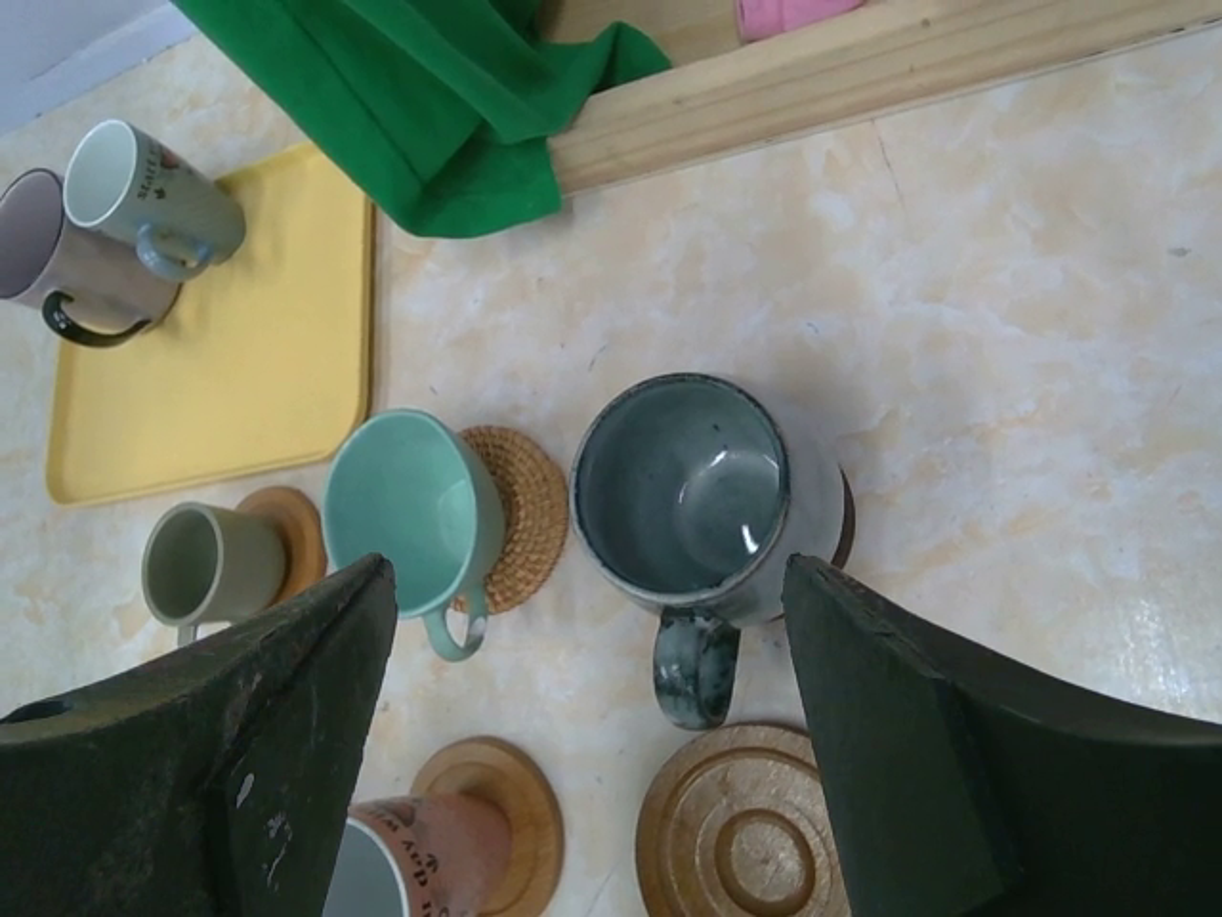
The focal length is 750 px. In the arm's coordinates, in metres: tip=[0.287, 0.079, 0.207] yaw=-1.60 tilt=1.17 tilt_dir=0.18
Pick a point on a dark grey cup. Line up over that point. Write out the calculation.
Dark grey cup: at (680, 469)
Spot straight below the gripper: (740, 601)
Offset right in the image ~ -0.043 m
Offset up in the image ~ 0.064 m
Image right, in the arm's axes = (cos(yaw), sin(yaw)) = (cos(-1.60), sin(-1.60)) = (-0.029, -1.000)
Image up, in the arm's axes = (-sin(yaw), cos(yaw)) = (1.000, -0.029)
Move = offset right * image right + offset up * image up = -0.043 * (-0.029, -1.000) + 0.064 * (1.000, -0.029) = (0.065, 0.041) m
Target = tip + move = (0.287, 0.079) + (0.065, 0.041) = (0.352, 0.120) m
Length of the move = sqrt(0.065**2 + 0.041**2) = 0.077 m
Lined up before moving (within 0.02 m)? 0.077 >= 0.02, so no
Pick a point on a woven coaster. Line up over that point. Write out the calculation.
Woven coaster: at (531, 488)
Spot straight below the gripper: (740, 601)
Offset right in the image ~ -0.127 m
Offset up in the image ~ 0.065 m
Image right, in the arm's axes = (cos(yaw), sin(yaw)) = (cos(-1.60), sin(-1.60)) = (-0.029, -1.000)
Image up, in the arm's axes = (-sin(yaw), cos(yaw)) = (1.000, -0.029)
Move = offset right * image right + offset up * image up = -0.127 * (-0.029, -1.000) + 0.065 * (1.000, -0.029) = (0.069, 0.125) m
Target = tip + move = (0.287, 0.079) + (0.069, 0.125) = (0.356, 0.204) m
Length of the move = sqrt(0.069**2 + 0.125**2) = 0.143 m
Lined up before moving (within 0.02 m)? 0.143 >= 0.02, so no
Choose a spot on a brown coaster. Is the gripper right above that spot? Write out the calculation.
Brown coaster: at (485, 768)
Spot straight below the gripper: (740, 601)
Offset right in the image ~ -0.152 m
Offset up in the image ~ -0.070 m
Image right, in the arm's axes = (cos(yaw), sin(yaw)) = (cos(-1.60), sin(-1.60)) = (-0.029, -1.000)
Image up, in the arm's axes = (-sin(yaw), cos(yaw)) = (1.000, -0.029)
Move = offset right * image right + offset up * image up = -0.152 * (-0.029, -1.000) + (-0.070) * (1.000, -0.029) = (-0.066, 0.154) m
Target = tip + move = (0.287, 0.079) + (-0.066, 0.154) = (0.221, 0.233) m
Length of the move = sqrt((-0.066)**2 + 0.154**2) = 0.168 m
Lined up (within 0.02 m)? 0.168 >= 0.02, so no
